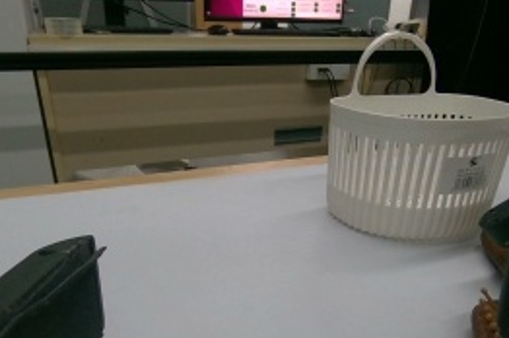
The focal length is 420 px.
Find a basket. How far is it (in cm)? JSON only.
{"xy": [420, 144], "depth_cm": 30.7}
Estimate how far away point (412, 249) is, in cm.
33.6
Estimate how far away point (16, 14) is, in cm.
116.3
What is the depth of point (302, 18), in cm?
178.6
